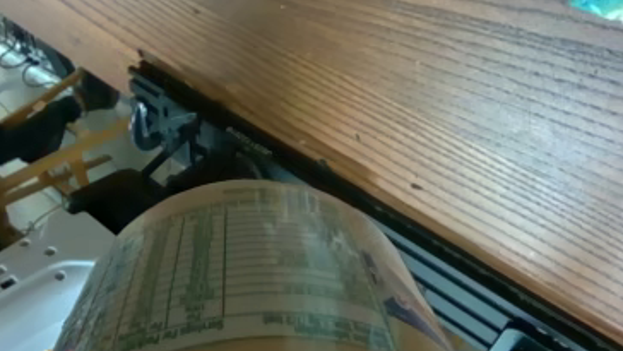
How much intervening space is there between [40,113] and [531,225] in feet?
6.90

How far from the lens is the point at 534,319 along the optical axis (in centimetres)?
36.1

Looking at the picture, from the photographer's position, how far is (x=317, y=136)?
426 millimetres

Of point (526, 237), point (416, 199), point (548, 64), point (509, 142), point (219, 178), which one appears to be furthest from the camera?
point (219, 178)

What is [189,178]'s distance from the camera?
0.41 metres

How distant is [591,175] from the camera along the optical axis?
0.31 metres

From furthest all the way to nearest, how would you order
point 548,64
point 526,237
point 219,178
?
point 219,178 > point 526,237 > point 548,64

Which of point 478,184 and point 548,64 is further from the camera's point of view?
point 478,184

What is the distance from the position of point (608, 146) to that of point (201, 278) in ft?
0.91

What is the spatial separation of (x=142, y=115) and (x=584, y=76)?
0.38 meters

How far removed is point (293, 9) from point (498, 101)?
14.9 centimetres

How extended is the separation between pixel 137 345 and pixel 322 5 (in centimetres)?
32.4

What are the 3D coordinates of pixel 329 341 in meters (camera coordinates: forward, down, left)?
(0.070, 0.021, -0.002)

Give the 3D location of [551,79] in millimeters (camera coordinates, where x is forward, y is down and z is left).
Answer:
(298, -50, -125)

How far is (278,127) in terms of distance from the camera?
1.472 ft

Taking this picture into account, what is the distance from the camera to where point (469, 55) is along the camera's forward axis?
0.32 m

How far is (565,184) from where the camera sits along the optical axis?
322 mm

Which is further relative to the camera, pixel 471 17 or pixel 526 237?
pixel 526 237

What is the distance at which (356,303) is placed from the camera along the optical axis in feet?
0.25

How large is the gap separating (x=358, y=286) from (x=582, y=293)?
1.047ft

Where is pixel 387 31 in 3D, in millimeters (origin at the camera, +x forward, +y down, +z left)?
(344, -87, -46)

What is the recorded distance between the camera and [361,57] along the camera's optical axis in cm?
36.5
